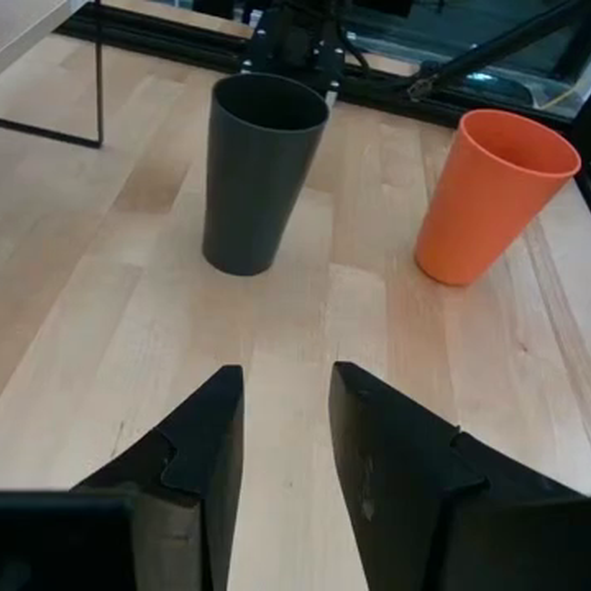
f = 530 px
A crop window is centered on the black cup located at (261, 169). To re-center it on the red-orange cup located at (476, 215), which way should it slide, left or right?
right
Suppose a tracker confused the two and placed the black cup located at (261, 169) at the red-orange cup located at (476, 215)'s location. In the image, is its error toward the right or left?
right
